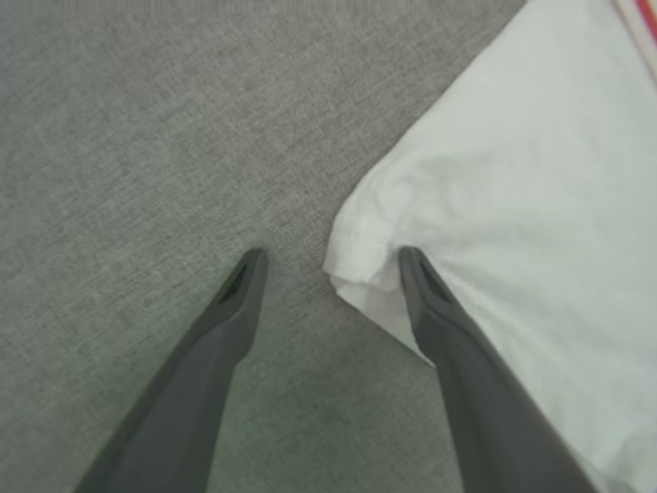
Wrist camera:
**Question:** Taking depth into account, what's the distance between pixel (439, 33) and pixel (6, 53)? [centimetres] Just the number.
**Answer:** 11.6

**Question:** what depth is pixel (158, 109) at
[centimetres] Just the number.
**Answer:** 8.3

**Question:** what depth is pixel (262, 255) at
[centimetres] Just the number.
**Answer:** 8.2

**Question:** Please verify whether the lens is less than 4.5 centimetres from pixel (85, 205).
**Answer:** Nope

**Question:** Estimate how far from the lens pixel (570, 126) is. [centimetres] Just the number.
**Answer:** 9.0

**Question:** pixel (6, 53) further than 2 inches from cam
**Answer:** Yep

